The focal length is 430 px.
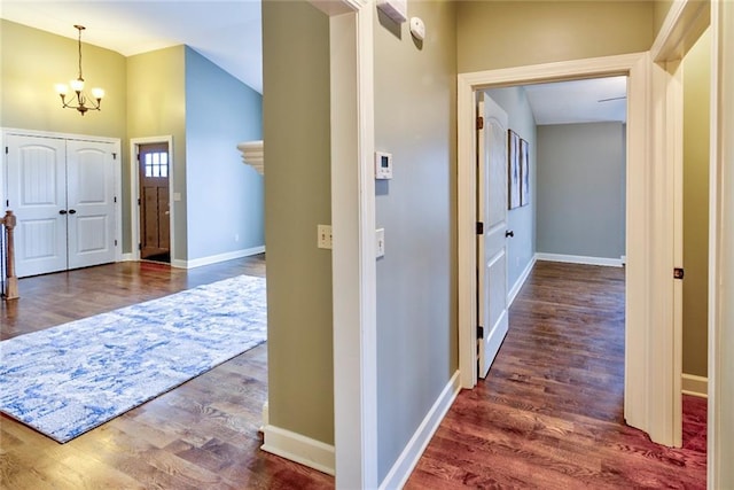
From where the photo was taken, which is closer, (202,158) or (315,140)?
(315,140)

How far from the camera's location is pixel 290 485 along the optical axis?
1.91 m

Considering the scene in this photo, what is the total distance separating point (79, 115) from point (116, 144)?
0.71m

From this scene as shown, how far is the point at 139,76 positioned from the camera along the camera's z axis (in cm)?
733

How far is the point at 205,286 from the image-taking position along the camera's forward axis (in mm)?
5809

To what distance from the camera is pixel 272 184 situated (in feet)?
6.67

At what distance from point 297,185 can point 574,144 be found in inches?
281

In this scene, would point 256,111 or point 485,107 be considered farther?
point 256,111

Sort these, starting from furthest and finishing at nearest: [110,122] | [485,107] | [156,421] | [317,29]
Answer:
[110,122] > [485,107] > [156,421] > [317,29]

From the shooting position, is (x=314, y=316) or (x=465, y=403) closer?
(x=314, y=316)

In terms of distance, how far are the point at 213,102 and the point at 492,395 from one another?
6762mm

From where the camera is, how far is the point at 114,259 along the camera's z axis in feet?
24.8

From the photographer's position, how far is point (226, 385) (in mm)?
2896

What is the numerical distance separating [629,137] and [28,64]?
761cm

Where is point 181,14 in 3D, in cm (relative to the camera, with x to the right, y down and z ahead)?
(-247, -308, 576)

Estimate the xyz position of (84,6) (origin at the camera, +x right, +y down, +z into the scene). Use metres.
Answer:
(-3.62, -3.06, 5.53)

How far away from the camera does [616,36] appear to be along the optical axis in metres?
2.28

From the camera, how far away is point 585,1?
2.33 m

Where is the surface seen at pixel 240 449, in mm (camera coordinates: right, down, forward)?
(-638, 1027, 2172)

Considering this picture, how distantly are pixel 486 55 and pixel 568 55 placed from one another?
18.0 inches

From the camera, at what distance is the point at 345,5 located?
4.82 feet

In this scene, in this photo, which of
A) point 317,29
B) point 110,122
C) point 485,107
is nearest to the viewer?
point 317,29

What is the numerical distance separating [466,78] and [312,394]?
204cm
